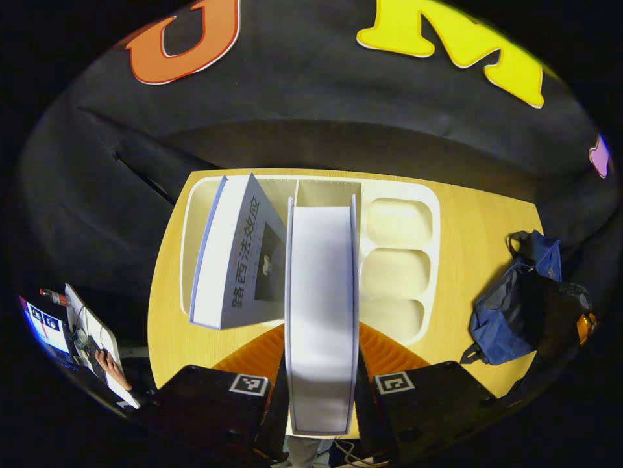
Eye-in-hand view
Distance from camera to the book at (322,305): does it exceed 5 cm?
yes
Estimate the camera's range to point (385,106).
around 24.0 cm
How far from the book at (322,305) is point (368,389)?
around 5.8 cm
